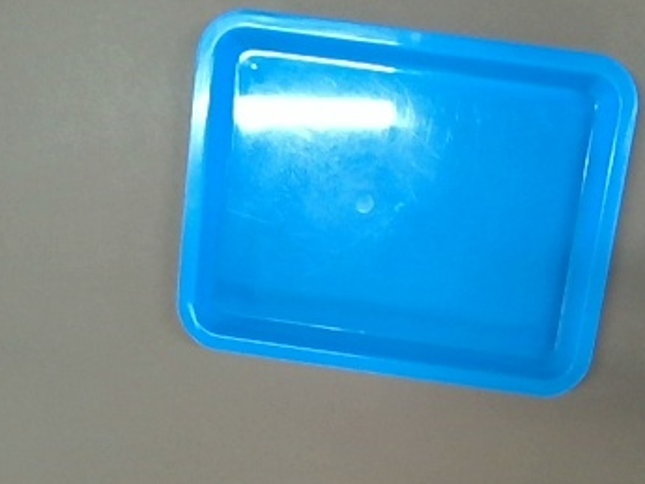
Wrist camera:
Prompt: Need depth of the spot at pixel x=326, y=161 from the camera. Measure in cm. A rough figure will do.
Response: 59 centimetres

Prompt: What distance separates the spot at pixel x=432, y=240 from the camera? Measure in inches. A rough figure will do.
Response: 23 inches

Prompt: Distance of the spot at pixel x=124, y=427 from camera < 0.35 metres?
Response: no

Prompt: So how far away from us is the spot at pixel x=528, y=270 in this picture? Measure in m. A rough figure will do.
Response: 0.57 metres

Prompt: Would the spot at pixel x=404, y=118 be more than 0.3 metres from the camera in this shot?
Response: yes

